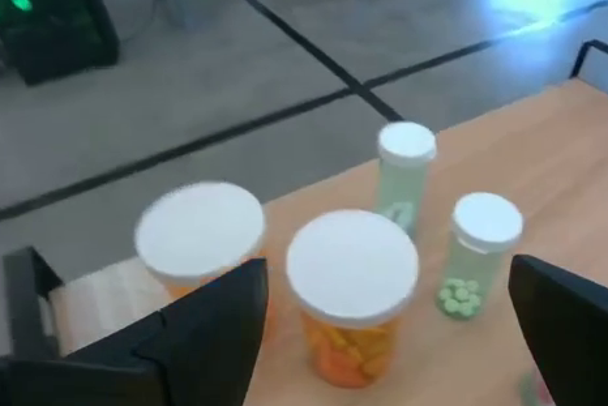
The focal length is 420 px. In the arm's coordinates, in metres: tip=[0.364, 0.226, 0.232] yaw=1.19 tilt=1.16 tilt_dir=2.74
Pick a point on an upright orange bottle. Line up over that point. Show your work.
Upright orange bottle: at (349, 299)
Spot straight below the gripper: (378, 336)
Error right in the image: about -0.010 m
Error up in the image: about 0.009 m
Image right, in the arm's axes = (cos(yaw), sin(yaw)) = (cos(1.19), sin(1.19)) = (0.372, 0.928)
Image up, in the arm's axes = (-sin(yaw), cos(yaw)) = (-0.928, 0.372)
Move = error right * image right + error up * image up = -0.010 * (0.372, 0.928) + 0.009 * (-0.928, 0.372) = (-0.012, -0.006) m
Goal = tip + move = (0.364, 0.226) + (-0.012, -0.006) = (0.352, 0.220) m
Length of the move = sqrt((-0.012)^2 + (-0.006)^2) = 0.013 m
Lined up already (within 0.02 m)? 0.013 < 0.02, so yes
